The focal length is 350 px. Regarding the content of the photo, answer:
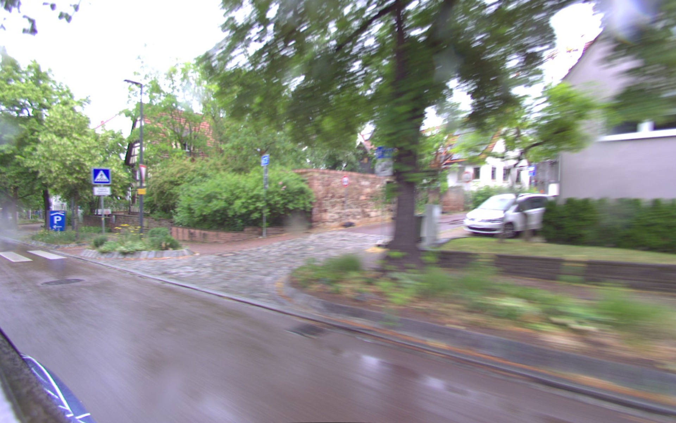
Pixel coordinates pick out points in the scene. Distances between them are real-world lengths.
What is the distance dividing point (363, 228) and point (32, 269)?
13196 mm

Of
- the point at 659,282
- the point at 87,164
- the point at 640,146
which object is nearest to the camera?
the point at 659,282

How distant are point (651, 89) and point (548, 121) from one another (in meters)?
5.97

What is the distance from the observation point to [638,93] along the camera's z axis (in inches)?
195

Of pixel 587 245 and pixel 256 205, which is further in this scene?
pixel 256 205

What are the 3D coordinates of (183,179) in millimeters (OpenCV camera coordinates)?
(-8419, -1681, 19851)

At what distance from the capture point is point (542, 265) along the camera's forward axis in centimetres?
706

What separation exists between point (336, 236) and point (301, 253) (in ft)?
13.4

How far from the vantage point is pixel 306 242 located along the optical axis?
569 inches

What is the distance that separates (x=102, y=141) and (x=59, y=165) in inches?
106

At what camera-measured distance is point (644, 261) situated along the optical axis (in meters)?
6.27

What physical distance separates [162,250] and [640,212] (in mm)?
14843

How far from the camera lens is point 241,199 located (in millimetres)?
15719

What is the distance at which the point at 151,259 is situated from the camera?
12.2m

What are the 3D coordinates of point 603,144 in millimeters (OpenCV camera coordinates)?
(8530, -2008, 11050)

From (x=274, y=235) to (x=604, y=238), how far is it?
12.7 meters

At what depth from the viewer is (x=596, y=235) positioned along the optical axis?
988cm

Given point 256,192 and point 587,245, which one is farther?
point 256,192

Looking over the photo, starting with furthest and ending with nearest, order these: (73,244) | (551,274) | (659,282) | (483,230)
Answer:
(73,244) > (483,230) > (551,274) > (659,282)

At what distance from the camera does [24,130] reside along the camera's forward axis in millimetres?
23609

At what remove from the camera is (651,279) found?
593 centimetres

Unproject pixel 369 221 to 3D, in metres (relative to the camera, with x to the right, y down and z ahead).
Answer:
(2.23, 0.67, 21.15)
